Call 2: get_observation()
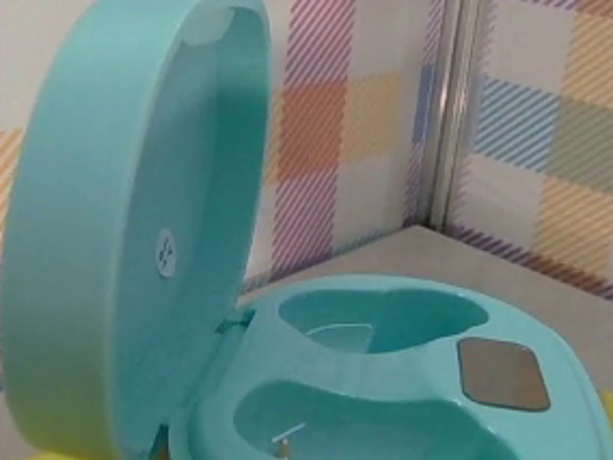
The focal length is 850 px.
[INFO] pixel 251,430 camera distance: 0.077 meters
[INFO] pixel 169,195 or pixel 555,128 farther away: Pixel 555,128
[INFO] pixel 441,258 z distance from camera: 0.848 meters
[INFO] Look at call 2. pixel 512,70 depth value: 0.885 meters
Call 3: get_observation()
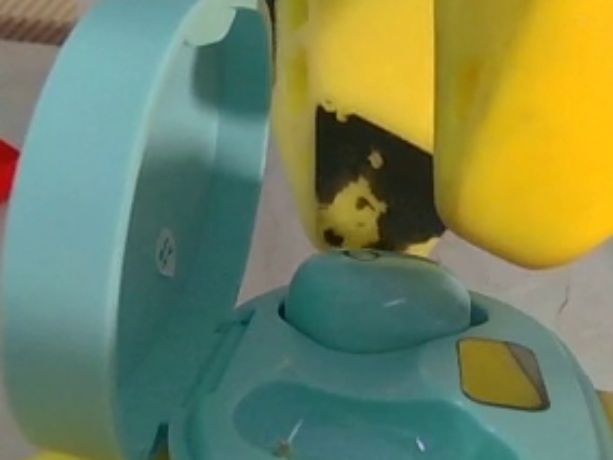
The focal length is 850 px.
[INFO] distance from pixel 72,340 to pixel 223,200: 0.042 meters
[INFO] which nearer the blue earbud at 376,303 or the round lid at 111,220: The round lid
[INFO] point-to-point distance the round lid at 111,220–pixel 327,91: 0.066 meters
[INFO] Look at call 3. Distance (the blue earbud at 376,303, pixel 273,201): 0.416 meters
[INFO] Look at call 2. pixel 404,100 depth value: 0.890 meters
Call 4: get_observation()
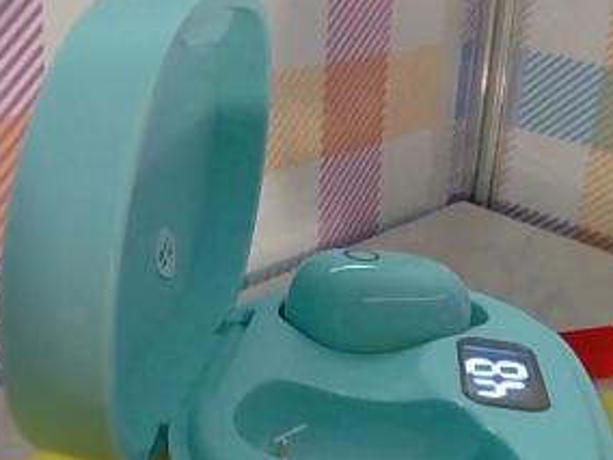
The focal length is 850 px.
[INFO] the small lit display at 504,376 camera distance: 0.083 meters
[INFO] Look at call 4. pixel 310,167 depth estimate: 0.757 meters
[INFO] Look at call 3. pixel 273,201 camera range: 0.503 meters
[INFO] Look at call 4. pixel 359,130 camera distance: 0.795 meters
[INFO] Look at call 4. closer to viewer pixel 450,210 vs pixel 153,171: Pixel 153,171
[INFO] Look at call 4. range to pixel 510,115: 0.922 meters
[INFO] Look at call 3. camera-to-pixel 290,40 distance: 0.128 meters
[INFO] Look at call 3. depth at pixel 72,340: 0.060 meters
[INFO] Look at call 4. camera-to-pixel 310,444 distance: 0.076 meters
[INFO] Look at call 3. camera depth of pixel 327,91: 0.118 meters
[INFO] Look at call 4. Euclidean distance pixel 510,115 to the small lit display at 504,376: 0.875 meters
